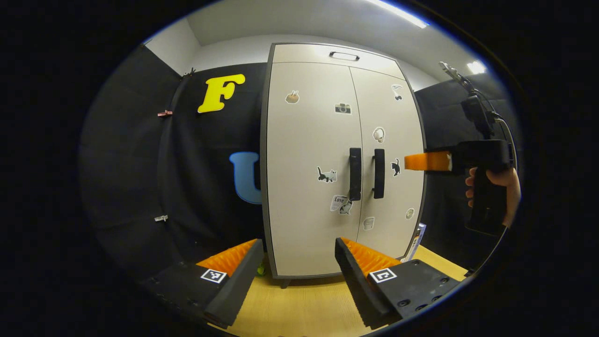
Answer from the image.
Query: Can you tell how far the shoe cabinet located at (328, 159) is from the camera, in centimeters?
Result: Roughly 37.2 centimeters.
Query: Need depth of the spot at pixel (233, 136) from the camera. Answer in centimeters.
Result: The spot at pixel (233, 136) sits about 71.2 centimeters away.
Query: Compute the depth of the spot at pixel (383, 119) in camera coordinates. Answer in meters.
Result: Maybe 0.367 meters.
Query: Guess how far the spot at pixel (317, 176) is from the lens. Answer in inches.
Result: It's about 14.7 inches away.
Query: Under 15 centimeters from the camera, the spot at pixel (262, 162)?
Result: no
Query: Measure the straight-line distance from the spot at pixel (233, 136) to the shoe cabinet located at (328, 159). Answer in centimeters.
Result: Around 56.4 centimeters.
